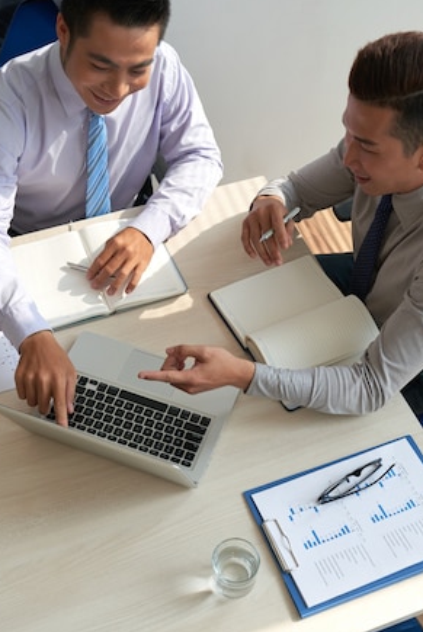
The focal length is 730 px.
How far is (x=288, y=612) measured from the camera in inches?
42.9

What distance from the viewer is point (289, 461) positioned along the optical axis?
1.24m

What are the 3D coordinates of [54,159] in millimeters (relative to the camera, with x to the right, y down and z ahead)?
(-356, -356, 1643)

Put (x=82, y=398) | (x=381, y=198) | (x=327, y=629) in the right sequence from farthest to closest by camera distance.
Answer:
(x=381, y=198)
(x=82, y=398)
(x=327, y=629)

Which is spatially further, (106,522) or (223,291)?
(223,291)

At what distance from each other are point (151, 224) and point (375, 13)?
1238 mm

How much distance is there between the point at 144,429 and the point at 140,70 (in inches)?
27.7

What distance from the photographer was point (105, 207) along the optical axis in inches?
68.4

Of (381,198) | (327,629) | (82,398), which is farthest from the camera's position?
(381,198)

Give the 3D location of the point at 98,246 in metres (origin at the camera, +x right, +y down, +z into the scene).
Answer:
(-0.23, -0.14, 1.51)

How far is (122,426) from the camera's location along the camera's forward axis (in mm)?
1239

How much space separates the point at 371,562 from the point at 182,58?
5.18 ft

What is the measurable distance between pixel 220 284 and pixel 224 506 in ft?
1.58

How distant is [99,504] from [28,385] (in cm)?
24

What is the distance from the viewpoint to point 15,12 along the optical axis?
1.68 meters

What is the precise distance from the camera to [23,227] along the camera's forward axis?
6.06ft

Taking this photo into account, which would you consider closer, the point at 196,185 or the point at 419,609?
the point at 419,609

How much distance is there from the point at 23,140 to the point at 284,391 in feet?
2.63

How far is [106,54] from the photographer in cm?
138

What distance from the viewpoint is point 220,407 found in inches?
51.1

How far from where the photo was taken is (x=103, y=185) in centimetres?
172

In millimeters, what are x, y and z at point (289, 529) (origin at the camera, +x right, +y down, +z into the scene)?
(123, 336, 1161)
